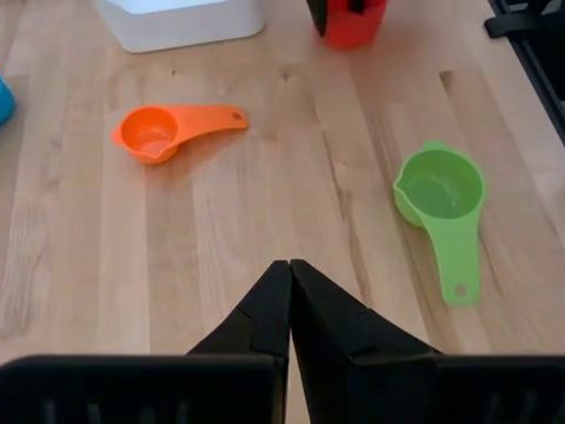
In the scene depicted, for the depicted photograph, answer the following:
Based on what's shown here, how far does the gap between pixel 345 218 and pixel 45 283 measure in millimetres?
289

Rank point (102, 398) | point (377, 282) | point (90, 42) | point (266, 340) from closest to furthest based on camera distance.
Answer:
point (102, 398)
point (266, 340)
point (377, 282)
point (90, 42)

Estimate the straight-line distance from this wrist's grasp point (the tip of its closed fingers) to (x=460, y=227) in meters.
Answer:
0.251

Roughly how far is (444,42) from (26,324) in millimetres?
525

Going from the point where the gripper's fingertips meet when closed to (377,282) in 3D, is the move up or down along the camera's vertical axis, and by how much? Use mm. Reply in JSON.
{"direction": "down", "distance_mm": 41}

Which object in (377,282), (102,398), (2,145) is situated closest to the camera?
(102,398)

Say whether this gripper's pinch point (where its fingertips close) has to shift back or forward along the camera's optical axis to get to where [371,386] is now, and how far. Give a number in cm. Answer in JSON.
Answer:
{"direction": "back", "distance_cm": 5.9}

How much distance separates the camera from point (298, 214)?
36.5cm

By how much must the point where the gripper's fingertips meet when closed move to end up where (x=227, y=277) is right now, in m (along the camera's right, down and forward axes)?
(-0.053, 0.039, 0.232)

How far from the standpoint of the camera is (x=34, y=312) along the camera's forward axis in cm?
33.1

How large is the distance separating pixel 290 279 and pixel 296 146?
0.316m

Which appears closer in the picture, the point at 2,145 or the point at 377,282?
the point at 377,282

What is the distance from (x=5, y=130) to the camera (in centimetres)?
41.2

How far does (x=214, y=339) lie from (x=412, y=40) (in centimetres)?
47.4

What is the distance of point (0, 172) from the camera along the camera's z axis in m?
0.390

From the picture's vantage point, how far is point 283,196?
374 mm

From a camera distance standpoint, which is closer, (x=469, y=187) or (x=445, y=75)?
(x=469, y=187)

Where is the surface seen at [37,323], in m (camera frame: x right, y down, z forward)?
(-0.222, 0.101, 0.327)

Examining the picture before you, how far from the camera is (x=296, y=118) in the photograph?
1.346 feet

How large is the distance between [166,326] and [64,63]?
35.1 centimetres

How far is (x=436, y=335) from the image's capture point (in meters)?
0.321

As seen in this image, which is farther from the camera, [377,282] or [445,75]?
[445,75]

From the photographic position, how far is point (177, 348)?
0.318 meters

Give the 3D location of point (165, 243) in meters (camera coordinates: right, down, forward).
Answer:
(-0.112, 0.030, 0.356)

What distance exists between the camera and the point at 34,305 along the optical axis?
333 millimetres

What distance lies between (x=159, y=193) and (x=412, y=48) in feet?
1.072

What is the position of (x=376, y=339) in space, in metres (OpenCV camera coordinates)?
(0.015, 0.021, 0.063)
